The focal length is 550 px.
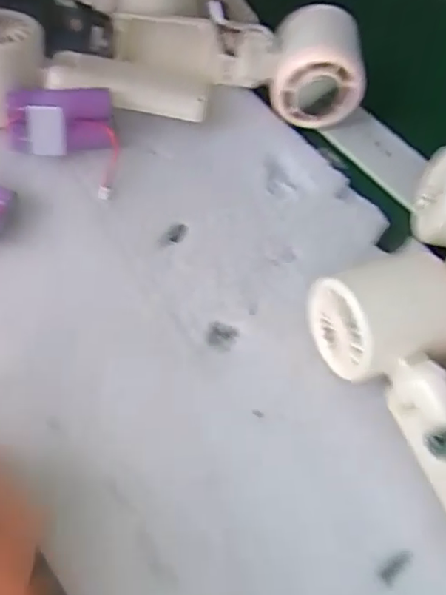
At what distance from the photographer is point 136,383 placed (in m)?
0.292

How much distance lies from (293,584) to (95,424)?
123 millimetres

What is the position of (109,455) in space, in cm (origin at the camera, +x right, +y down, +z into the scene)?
(-5.8, 8.1, 26.6)

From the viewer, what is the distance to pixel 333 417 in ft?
0.957

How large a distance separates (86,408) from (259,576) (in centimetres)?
11.9

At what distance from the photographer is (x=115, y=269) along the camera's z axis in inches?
12.96

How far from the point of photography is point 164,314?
31.7 centimetres

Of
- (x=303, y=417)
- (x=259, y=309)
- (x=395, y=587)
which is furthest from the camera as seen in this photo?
(x=259, y=309)

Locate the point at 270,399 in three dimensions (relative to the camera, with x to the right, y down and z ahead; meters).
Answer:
(0.024, 0.056, 0.295)

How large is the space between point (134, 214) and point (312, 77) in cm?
14.6

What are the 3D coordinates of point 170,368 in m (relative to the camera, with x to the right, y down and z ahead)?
(-0.030, 0.040, 0.300)

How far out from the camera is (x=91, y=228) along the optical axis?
0.342 metres

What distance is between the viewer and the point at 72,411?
0.906 feet

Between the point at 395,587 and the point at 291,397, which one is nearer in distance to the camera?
the point at 395,587

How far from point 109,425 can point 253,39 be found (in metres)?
0.264

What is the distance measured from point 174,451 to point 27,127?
224mm

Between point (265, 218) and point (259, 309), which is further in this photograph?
point (265, 218)

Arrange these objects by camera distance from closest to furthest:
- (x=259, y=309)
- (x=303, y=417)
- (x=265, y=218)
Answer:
(x=303, y=417), (x=259, y=309), (x=265, y=218)

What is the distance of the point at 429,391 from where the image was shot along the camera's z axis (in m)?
0.267

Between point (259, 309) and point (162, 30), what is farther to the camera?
point (162, 30)

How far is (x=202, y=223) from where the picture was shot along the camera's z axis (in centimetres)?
35.2

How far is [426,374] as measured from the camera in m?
0.268

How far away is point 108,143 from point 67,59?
0.201ft
